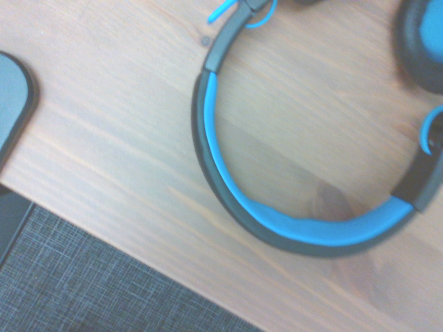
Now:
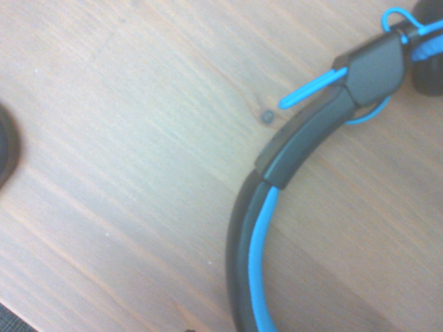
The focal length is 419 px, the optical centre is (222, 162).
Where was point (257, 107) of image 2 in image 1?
[197, 35]
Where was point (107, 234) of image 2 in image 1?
[109, 141]
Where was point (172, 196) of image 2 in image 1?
[150, 108]
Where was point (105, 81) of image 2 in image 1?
[89, 33]
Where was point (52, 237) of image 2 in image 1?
[71, 149]
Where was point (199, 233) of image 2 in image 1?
[173, 131]
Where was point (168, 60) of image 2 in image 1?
[131, 12]
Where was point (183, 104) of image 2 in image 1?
[147, 42]
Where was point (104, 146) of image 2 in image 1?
[97, 79]
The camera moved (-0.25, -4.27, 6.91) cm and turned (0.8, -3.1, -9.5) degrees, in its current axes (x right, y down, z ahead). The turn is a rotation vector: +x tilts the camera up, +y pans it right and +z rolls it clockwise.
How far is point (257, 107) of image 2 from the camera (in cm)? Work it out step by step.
Match in image 1: (197, 35)
Lens distortion: small
Corrected for the turn = (197, 35) rotated by (-0.8, 3.1, 9.5) degrees = (240, 41)
Shift in y = 41 - 107 = -66 px
Pixels from centre = 41 - 162 = -121 px
Depth = (focal length * move down - pixels from centre * move ahead) / shift = (419 * (-4.27) - (-121) * 6.91) / (-66) = (-1789.13 - (-836.11)) / (-66) = -953.02 / (-66) = 14.4 cm
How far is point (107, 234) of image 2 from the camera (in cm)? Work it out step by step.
Match in image 1: (109, 141)
Lens distortion: small
Corrected for the turn = (109, 141) rotated by (-0.8, 3.1, 9.5) degrees = (137, 131)
Shift in y = 131 - 234 = -103 px
Pixels from centre = 131 - 162 = -31 px
Depth = (focal length * move down - pixels from centre * move ahead) / shift = (419 * (-4.27) - (-31) * 6.91) / (-103) = (-1789.13 - (-214.21)) / (-103) = -1574.92 / (-103) = 15.3 cm
